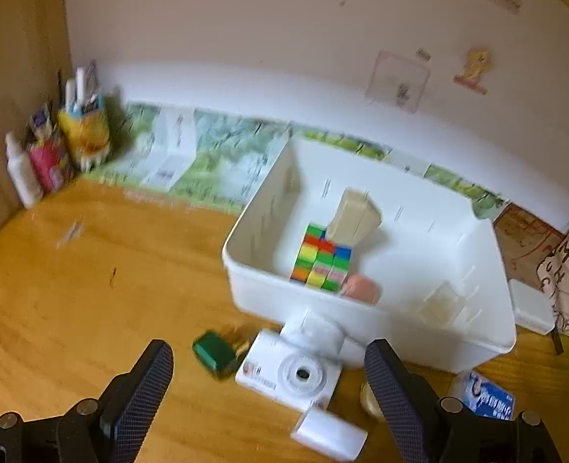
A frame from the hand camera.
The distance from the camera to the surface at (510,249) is 17.8 inches.
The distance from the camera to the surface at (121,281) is 12.5 inches.
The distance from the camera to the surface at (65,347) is 9.7 inches.
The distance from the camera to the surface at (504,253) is 17.9 inches.
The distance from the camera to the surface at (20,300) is 10.6 inches.
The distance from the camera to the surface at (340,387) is 10.6 inches.
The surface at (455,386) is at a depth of 10.2 inches.
